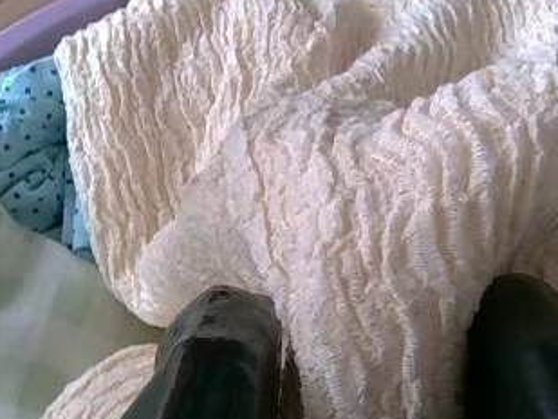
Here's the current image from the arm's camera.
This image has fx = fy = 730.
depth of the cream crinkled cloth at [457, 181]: 8 centimetres
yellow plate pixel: not in this picture
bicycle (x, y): not found
